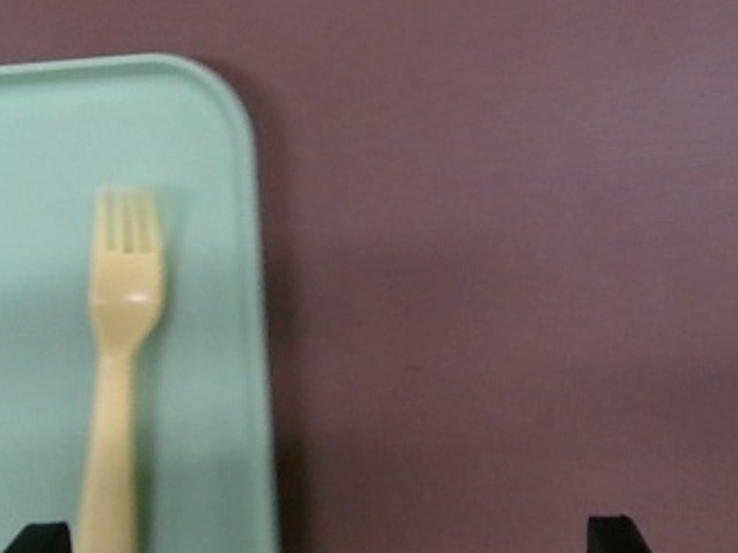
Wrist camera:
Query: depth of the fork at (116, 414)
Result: About 30.3 cm from the camera.
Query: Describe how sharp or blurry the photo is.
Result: The photo is somewhat blurry, with soft edges throughout.
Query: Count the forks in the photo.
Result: There is one fork.
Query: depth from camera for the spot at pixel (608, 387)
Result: The spot at pixel (608, 387) sits about 28.9 cm away.
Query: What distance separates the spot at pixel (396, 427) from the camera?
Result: 29.8 cm from the camera.
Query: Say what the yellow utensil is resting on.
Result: It is resting on a light green tray.
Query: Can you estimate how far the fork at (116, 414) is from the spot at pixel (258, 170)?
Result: 9.6 cm or so.
